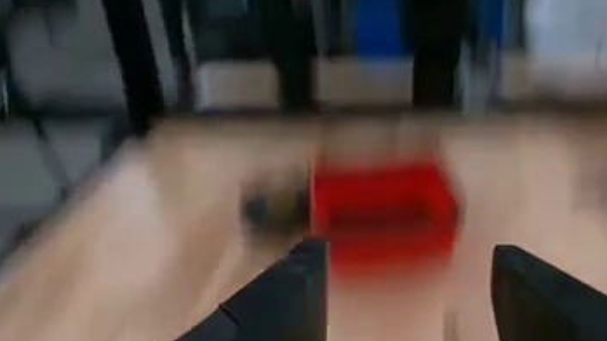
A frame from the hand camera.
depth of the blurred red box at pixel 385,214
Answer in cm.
49.2 cm
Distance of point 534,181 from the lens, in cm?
51.7 cm
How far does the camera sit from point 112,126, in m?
0.746 m
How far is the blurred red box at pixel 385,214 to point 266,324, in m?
0.429 m
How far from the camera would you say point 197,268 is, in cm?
46.5 cm
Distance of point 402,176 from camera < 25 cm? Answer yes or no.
no
